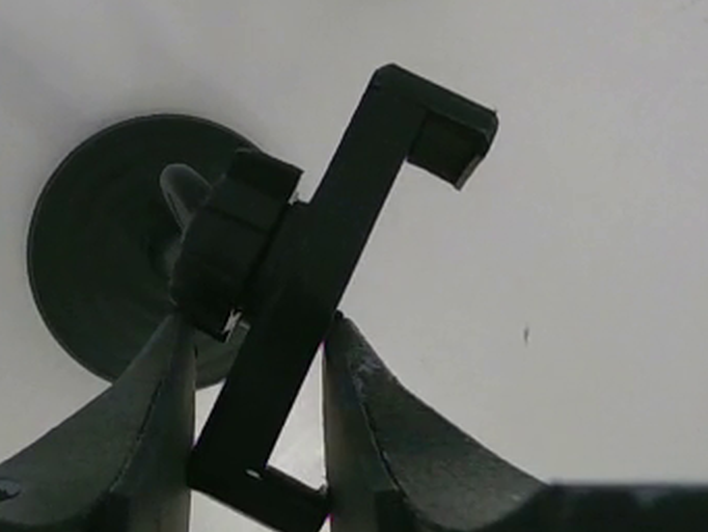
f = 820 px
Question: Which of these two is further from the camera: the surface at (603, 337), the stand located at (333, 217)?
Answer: The surface at (603, 337).

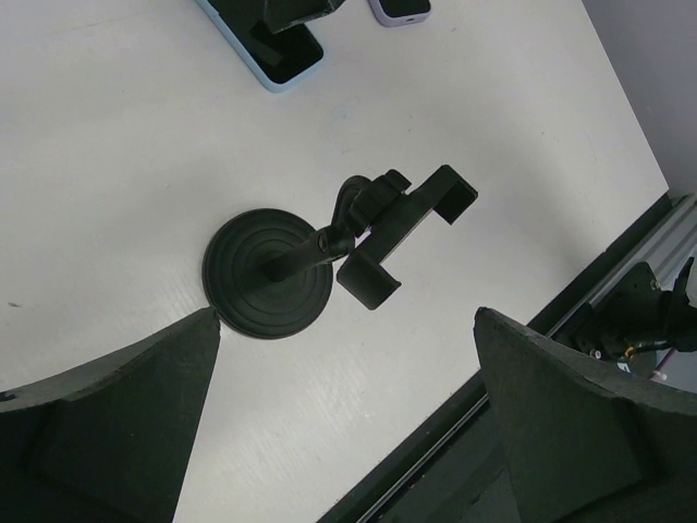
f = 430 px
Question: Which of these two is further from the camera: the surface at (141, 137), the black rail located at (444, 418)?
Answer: The black rail located at (444, 418).

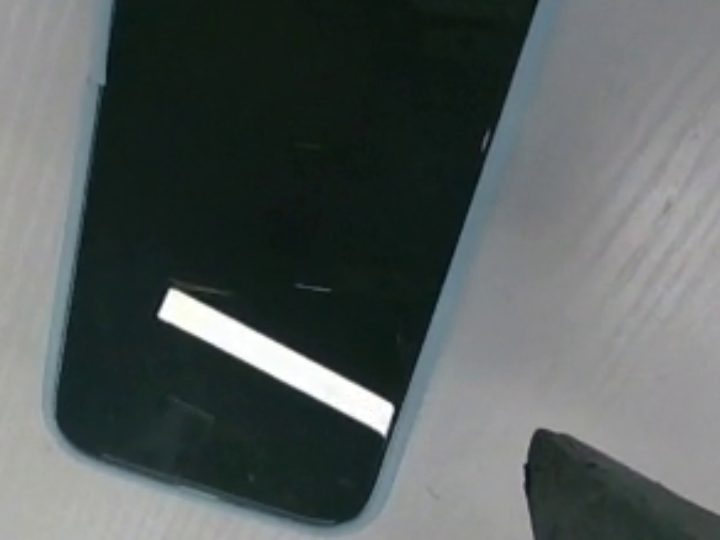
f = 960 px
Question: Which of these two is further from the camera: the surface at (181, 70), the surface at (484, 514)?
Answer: The surface at (484, 514).

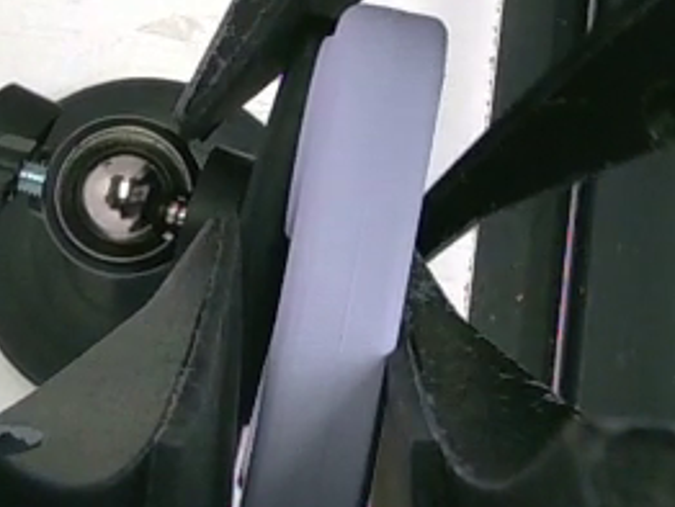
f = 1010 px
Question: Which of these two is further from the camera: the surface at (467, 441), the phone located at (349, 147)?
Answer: The phone located at (349, 147).

